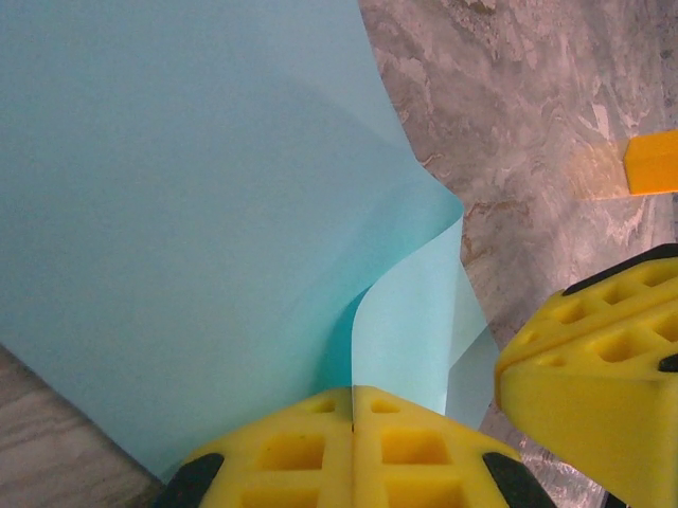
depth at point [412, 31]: 12.1 centimetres
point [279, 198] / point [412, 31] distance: 7.2 centimetres
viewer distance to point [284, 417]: 7.5 centimetres
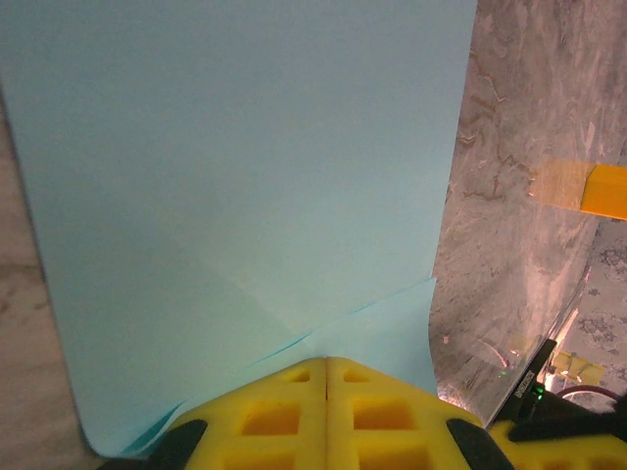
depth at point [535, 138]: 17.6 centimetres
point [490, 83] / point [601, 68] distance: 17.9 centimetres
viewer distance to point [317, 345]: 9.1 centimetres
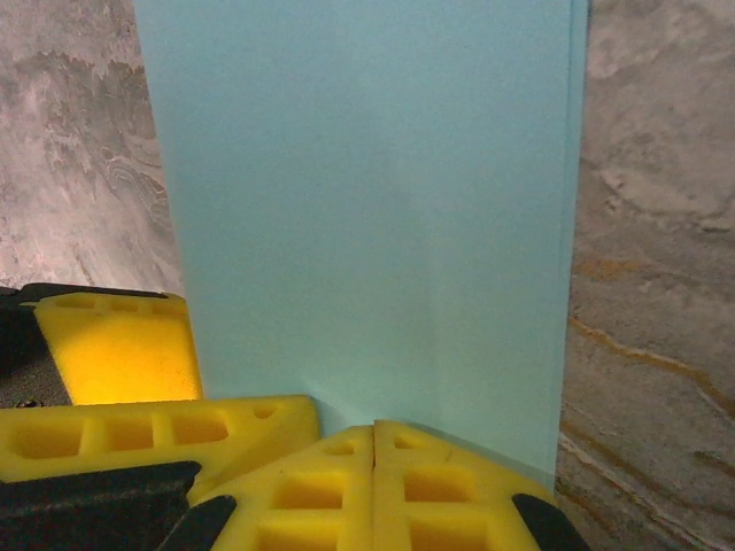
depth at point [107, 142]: 19.5 centimetres
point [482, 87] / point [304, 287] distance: 5.6 centimetres
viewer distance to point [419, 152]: 7.5 centimetres
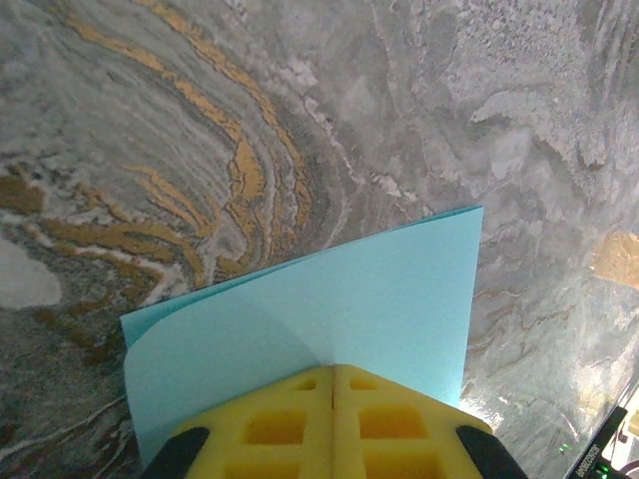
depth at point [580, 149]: 15.9 centimetres
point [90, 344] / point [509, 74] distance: 11.9 centimetres
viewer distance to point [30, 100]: 4.5 centimetres
